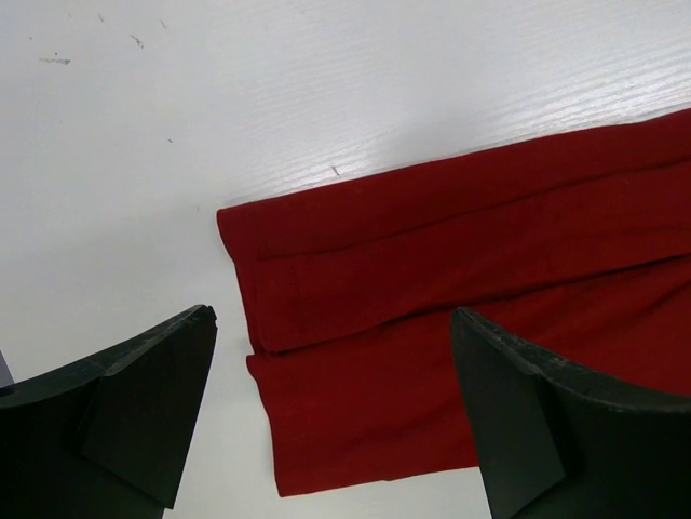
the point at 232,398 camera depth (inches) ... 11.7
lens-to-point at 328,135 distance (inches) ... 10.0
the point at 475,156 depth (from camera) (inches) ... 9.7
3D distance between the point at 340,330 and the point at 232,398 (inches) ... 3.9
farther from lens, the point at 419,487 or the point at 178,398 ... point at 419,487
